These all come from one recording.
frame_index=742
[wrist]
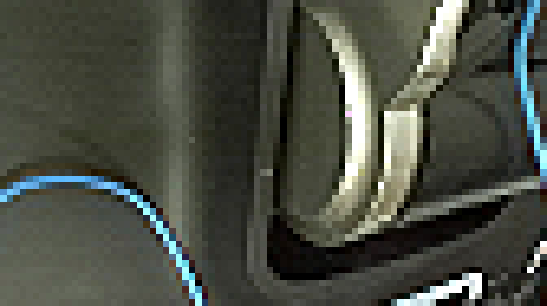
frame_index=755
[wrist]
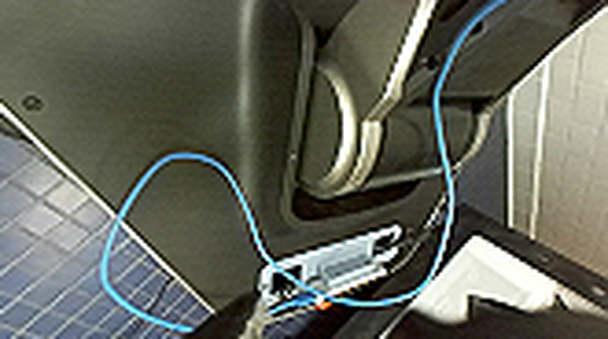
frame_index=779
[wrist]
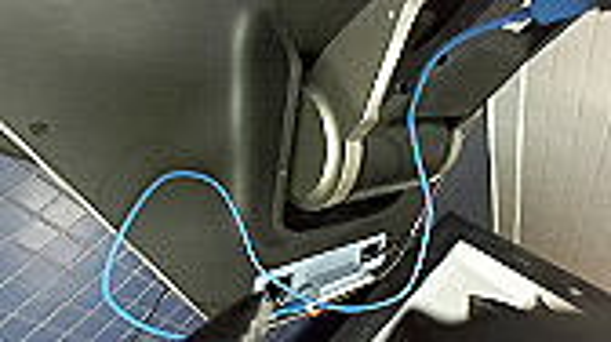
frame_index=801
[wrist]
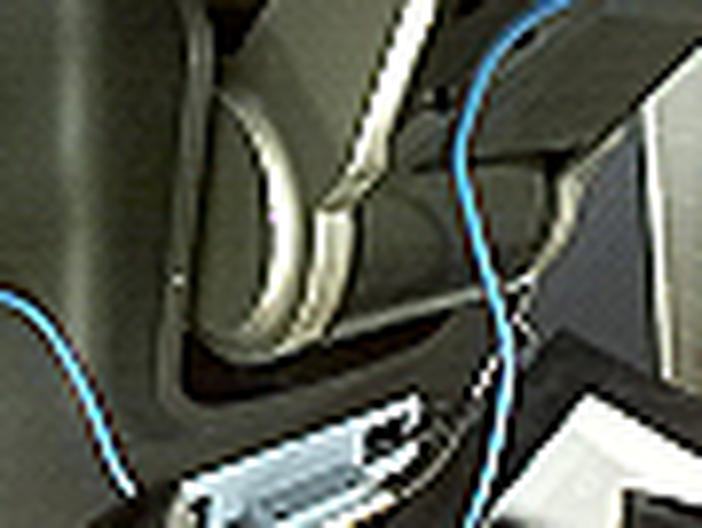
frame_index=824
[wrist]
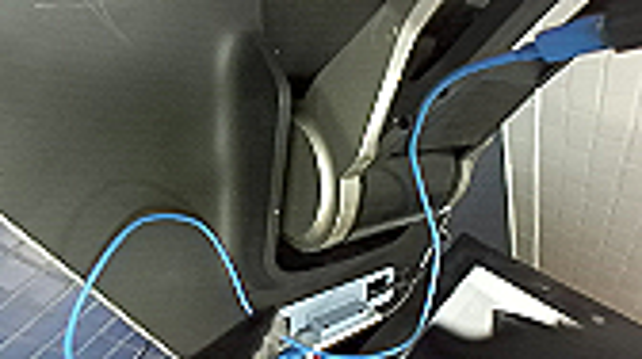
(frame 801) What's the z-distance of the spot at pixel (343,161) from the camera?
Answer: 23.6 cm
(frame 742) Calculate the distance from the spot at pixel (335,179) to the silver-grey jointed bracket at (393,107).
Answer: 4.0 cm
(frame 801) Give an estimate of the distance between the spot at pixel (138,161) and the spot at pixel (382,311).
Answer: 11.9 cm
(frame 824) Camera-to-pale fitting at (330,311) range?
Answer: 41.0 cm
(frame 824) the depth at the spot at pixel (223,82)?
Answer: 26.6 cm
